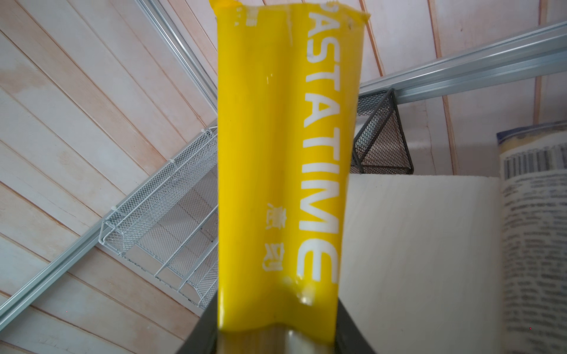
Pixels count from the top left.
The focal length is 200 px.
At what distance from the camera does point (494, 317) appear in cm? Reply in plain English. Looking through the camera, point (494, 317) is about 9.2 cm away.
Which one is more in the foreground, point (77, 147) or point (423, 22)? Reply in plain English. When point (77, 147) and point (423, 22) are compared by distance to the camera, the closer is point (423, 22).
What is the depth value of point (121, 127) in cm? Reply in plain English. Relative to the camera, point (121, 127) sits at a depth of 46.8 cm.
How far away does point (236, 111) sit from the point where this was shot in cm? Reply in plain English. Seen from the camera, point (236, 111) lies at a depth of 6.1 cm.
If I'm looking through this camera, how far away is point (262, 88) in cm? Reply in plain English. The depth of point (262, 88) is 6.2 cm.
Tell me the distance between the camera and point (235, 208). (in cm) Reply in plain English. The camera sees point (235, 208) at a depth of 6.0 cm.
